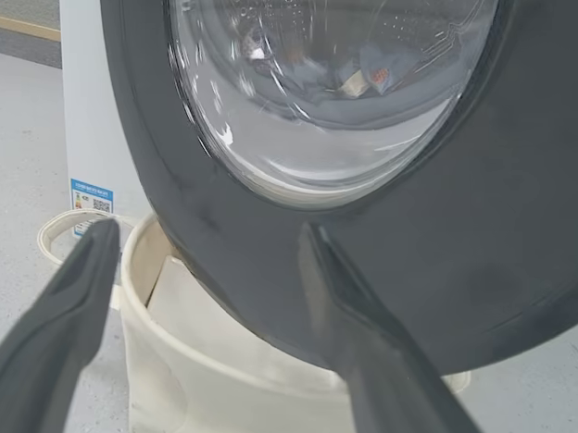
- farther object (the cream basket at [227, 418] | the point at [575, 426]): The point at [575, 426].
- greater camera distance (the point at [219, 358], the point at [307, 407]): The point at [219, 358].
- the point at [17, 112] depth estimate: 36.8 in.
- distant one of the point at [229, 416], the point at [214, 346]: The point at [214, 346].
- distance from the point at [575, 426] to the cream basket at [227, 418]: 20.9 in.
